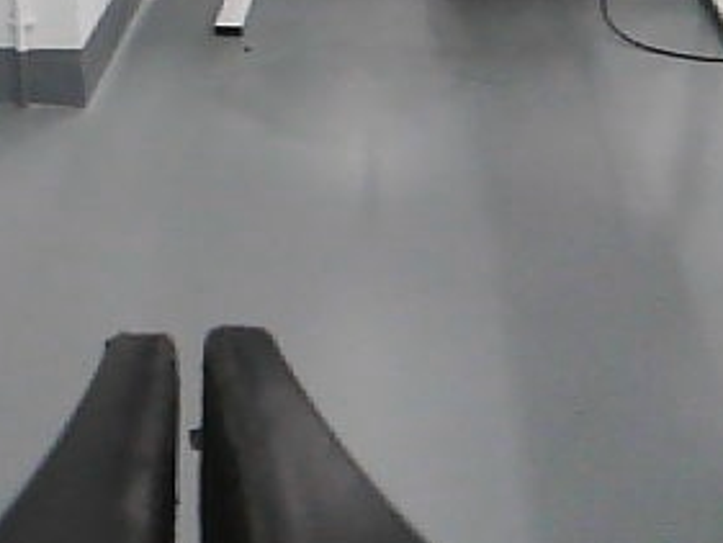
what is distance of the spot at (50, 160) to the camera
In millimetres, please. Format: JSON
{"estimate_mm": 2169}
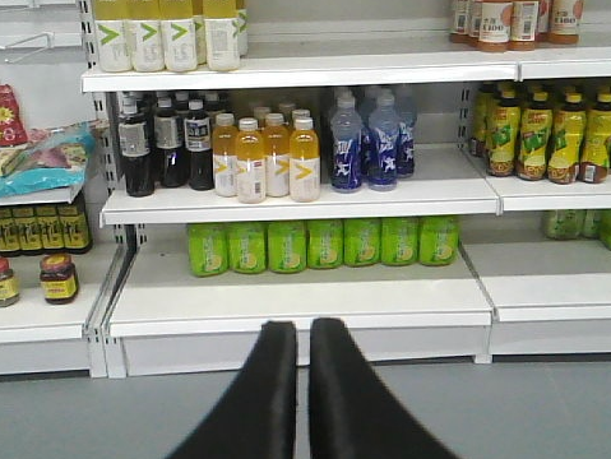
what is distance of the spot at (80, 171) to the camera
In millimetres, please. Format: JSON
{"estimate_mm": 1416}
